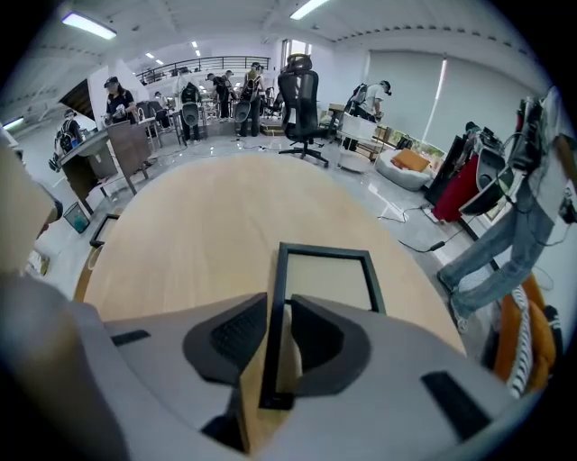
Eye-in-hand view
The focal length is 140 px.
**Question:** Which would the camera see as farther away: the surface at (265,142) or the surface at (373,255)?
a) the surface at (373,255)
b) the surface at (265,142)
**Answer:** b

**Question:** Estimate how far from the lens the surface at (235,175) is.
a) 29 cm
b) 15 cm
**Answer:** a

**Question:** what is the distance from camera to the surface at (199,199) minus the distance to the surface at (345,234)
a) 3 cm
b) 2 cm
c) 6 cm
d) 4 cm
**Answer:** d

